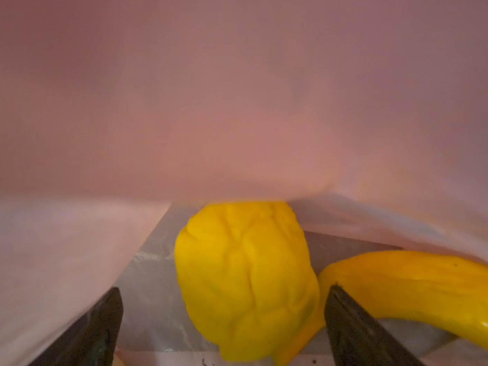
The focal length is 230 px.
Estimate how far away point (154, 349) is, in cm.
13.3
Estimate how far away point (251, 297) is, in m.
0.090
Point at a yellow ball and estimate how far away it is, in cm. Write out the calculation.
Position in the image: (244, 276)
Edges: (183, 296), (309, 260)
Size in pixels = √((309 − 183)² + (296 − 260)²) = 131 px
Real size ≈ 5.4 cm
Distance from the camera = focal length × real size ÷ size in pixels = 230 × 5.4 ÷ 131 = 9.5 cm
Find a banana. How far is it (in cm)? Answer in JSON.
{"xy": [438, 288], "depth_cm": 10.3}
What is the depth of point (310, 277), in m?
0.096
